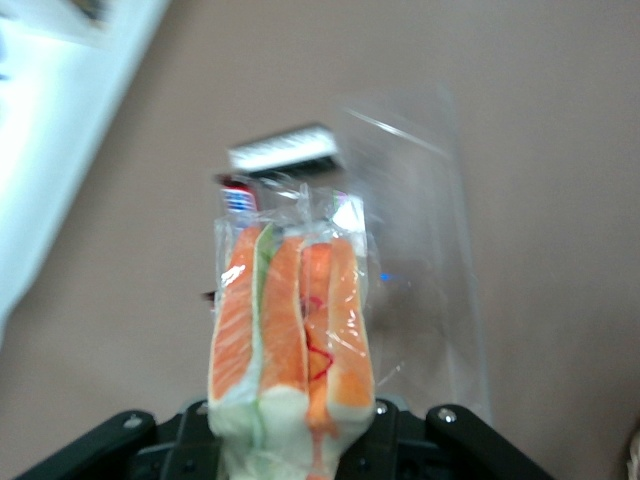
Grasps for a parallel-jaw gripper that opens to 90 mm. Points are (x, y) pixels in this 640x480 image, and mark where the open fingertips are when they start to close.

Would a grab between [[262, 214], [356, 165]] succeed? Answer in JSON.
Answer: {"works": false, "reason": "slips"}

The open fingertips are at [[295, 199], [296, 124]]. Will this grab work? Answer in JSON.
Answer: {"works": true}

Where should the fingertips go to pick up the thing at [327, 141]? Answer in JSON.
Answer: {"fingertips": [[279, 122], [295, 208]]}

